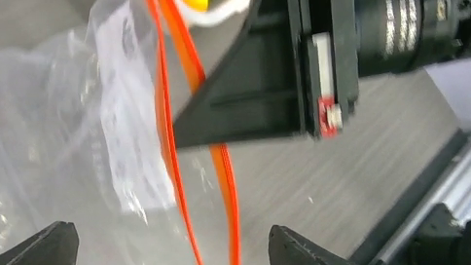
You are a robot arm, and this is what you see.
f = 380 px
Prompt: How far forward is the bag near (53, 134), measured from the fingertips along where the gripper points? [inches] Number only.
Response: 9

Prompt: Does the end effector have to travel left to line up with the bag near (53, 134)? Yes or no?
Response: Yes

